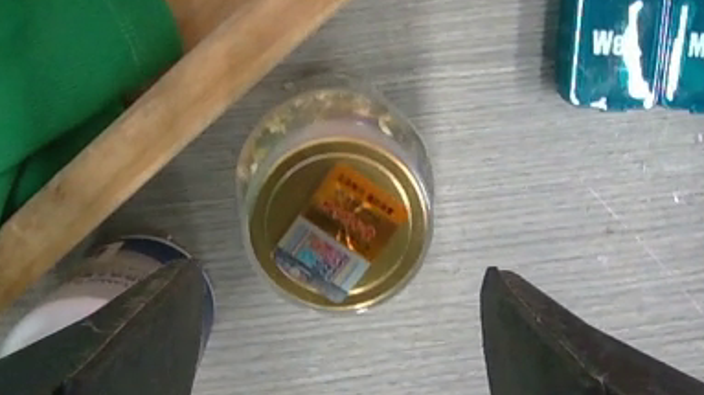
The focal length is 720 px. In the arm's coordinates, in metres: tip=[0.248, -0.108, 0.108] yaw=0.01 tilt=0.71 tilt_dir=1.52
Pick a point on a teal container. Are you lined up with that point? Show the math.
Teal container: pixel (662, 41)
Spot straight below the gripper: (338, 277)
Error right in the image ~ 0.099 m
Error up in the image ~ 0.052 m
Image right, in the arm's axes = (cos(yaw), sin(yaw)) = (cos(0.01), sin(0.01)) = (1.000, 0.010)
Image up, in the arm's axes = (-sin(yaw), cos(yaw)) = (-0.010, 1.000)
Move = error right * image right + error up * image up = 0.099 * (1.000, 0.010) + 0.052 * (-0.010, 1.000) = (0.098, 0.053) m
Target = tip + move = (0.248, -0.108) + (0.098, 0.053) = (0.346, -0.055) m
Distance to move = sqrt(0.098**2 + 0.053**2) = 0.111 m
Lined up (within 0.02 m)? 0.111 >= 0.02, so no
